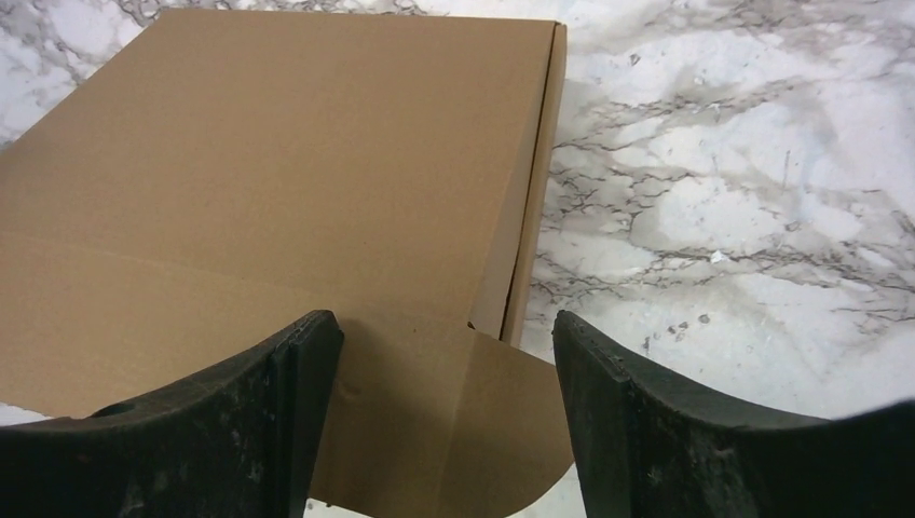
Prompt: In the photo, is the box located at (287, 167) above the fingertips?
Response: yes

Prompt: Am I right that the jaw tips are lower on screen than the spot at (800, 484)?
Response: no

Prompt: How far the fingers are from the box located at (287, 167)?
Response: 10.2 cm

